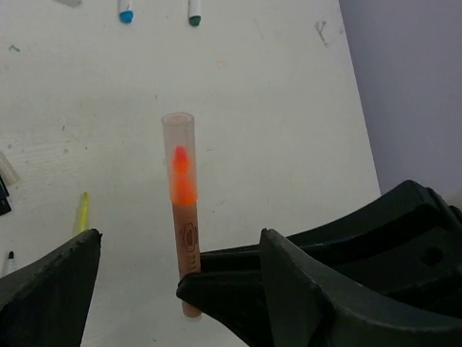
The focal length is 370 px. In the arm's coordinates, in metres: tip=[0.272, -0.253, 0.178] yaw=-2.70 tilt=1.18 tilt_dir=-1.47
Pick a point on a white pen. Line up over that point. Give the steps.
White pen: at (126, 12)
Where the gripper would land: (46, 245)
Error right in the image ≈ 0.048 m
Error up in the image ≈ 0.214 m
Image right, in the arm's axes = (cos(yaw), sin(yaw)) = (cos(-2.70), sin(-2.70)) = (-0.904, -0.427)
Image up, in the arm's axes = (-sin(yaw), cos(yaw)) = (0.427, -0.904)
Move = error right × image right + error up × image up = 0.048 × (-0.904, -0.427) + 0.214 × (0.427, -0.904) = (0.048, -0.214) m
Goal = tip + move = (0.272, -0.253) + (0.048, -0.214) = (0.320, -0.467) m
Distance to move = √(0.048² + (-0.214)²) = 0.219 m
Lined up already (within 0.02 m)? 0.219 ≥ 0.02, so no
